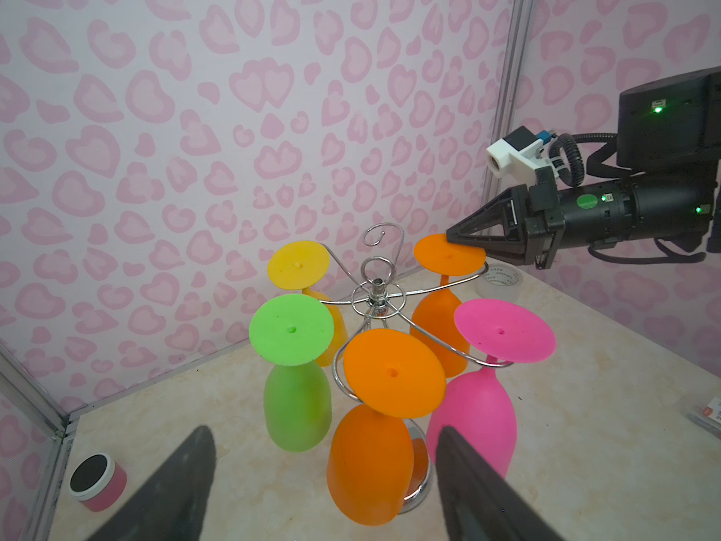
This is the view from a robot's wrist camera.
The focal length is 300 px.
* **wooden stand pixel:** Not in the image
* **the spot at [360, 39] z-depth (metres):** 0.598
* **camera distance the spot at [382, 33] minus the spot at [647, 185] (metres):** 0.312
* **pixel of the pink-and-black tub:** [98, 482]
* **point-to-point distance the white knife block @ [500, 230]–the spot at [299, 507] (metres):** Not found
